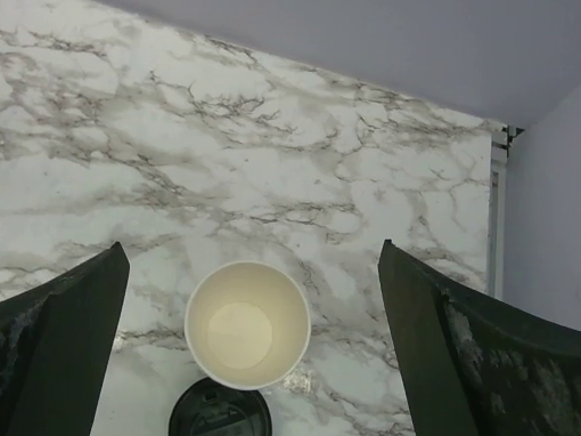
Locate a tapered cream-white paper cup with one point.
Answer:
(246,324)

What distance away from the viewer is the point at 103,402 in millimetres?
420

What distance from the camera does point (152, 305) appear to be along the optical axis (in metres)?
0.46

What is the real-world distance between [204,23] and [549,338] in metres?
0.60

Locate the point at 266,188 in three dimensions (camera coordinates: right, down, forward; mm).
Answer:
(-30, -35, 530)

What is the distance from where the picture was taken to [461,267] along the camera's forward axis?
1.775ft

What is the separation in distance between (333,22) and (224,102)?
0.17 m

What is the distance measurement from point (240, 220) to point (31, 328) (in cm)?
42.1

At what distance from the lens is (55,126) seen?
0.51 meters

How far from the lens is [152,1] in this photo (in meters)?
0.56

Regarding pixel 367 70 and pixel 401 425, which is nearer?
pixel 401 425

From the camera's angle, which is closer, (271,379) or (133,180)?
(271,379)

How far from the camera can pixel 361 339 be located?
48.8 cm

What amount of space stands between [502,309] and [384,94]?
1.828ft

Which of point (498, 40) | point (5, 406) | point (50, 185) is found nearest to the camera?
point (5, 406)

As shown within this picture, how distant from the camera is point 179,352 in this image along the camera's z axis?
0.45m

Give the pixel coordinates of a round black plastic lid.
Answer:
[219, 429]

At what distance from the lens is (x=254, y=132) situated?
553 millimetres

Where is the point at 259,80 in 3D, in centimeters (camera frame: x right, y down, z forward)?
(-4.2, -18.1, 58.3)
